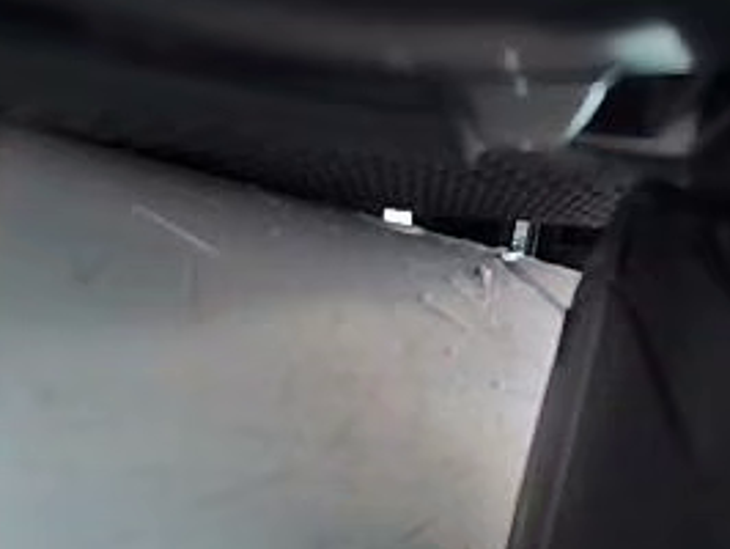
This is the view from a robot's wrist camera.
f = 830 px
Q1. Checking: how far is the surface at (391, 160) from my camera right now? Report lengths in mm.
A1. 72 mm.

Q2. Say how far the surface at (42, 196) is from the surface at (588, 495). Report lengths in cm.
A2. I get 5.8 cm.

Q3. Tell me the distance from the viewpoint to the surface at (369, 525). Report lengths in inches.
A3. Close to 3.5 in.

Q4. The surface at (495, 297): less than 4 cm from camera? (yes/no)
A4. No

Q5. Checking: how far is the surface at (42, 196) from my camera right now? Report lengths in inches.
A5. The depth is 3.3 in.

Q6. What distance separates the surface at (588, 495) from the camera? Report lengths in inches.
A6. Close to 2.3 in.

